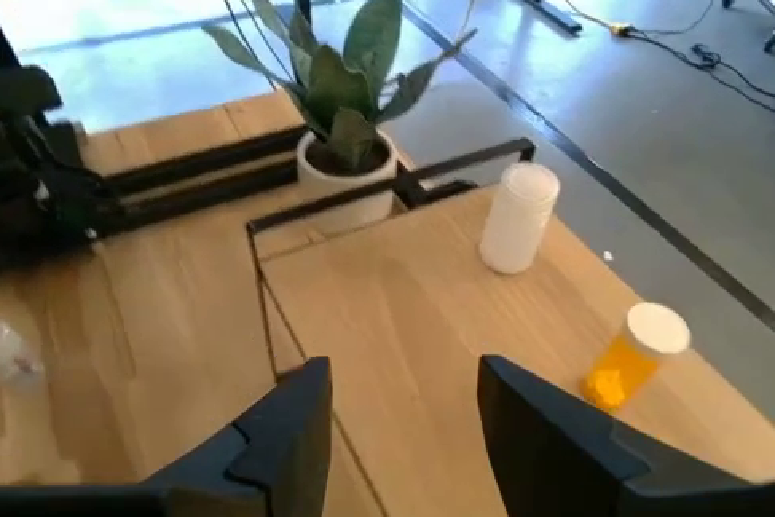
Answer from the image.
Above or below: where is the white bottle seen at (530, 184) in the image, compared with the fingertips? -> above
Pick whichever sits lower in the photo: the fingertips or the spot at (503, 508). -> the spot at (503, 508)
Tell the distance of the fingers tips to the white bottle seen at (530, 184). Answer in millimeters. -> 202 millimeters
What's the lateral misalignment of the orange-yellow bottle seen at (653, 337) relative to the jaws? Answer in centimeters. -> 11.2 centimeters right
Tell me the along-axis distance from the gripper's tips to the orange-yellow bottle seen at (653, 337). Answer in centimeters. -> 10.1 centimeters
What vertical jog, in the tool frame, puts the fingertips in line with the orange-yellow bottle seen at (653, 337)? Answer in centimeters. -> 4.0 centimeters down
